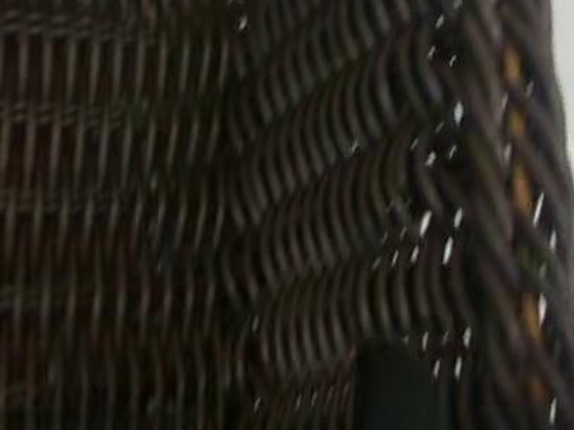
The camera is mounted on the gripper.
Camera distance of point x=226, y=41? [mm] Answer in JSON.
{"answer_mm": 253}

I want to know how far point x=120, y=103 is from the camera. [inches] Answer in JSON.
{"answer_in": 9.5}

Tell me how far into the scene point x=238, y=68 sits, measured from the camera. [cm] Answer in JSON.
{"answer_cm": 25.0}

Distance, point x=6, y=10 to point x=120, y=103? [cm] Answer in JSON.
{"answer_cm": 4.1}

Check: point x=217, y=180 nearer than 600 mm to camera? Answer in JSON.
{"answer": true}

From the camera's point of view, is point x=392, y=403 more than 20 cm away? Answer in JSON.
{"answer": false}

